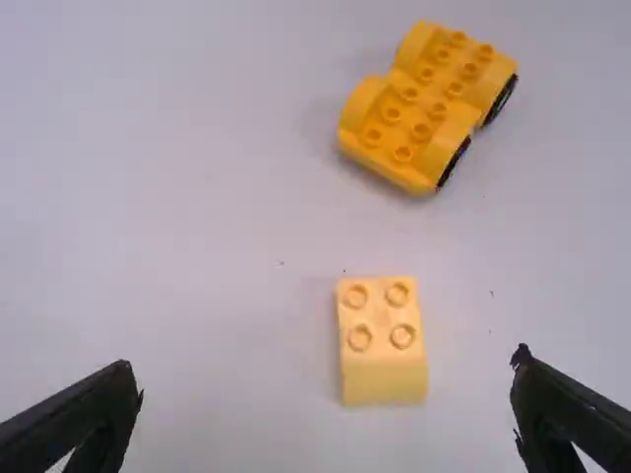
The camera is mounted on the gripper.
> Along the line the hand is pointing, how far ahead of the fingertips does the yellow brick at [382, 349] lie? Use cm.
4 cm.
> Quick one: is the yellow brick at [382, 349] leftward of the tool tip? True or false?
False.
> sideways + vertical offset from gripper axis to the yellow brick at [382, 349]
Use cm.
2 cm to the right; 3 cm down.
